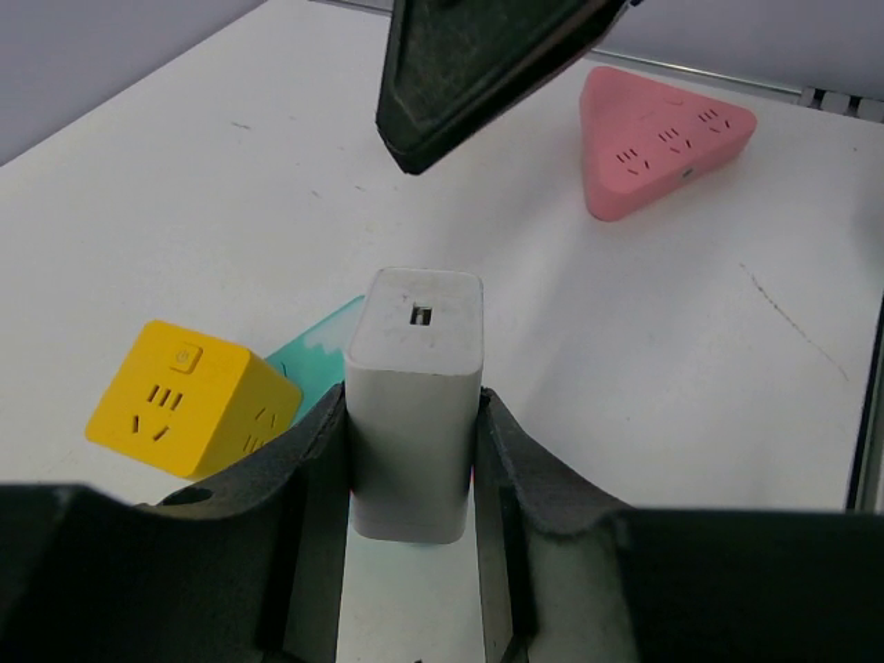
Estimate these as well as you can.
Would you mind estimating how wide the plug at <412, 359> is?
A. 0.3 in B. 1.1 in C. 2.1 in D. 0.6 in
B.
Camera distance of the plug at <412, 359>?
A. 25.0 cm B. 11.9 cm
B.
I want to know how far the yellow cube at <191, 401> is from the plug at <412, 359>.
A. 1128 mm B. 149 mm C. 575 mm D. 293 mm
B.
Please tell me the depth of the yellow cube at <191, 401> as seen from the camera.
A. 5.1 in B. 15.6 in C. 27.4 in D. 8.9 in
D.
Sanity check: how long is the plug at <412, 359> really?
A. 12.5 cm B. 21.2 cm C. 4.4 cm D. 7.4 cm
D.
